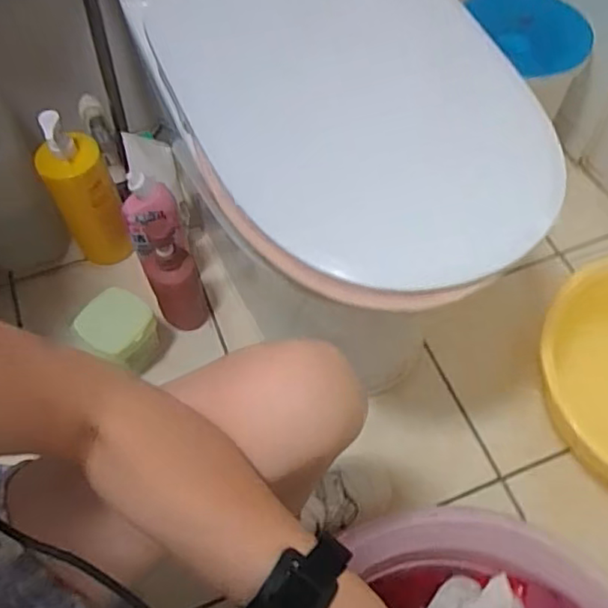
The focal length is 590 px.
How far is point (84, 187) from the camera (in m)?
0.894
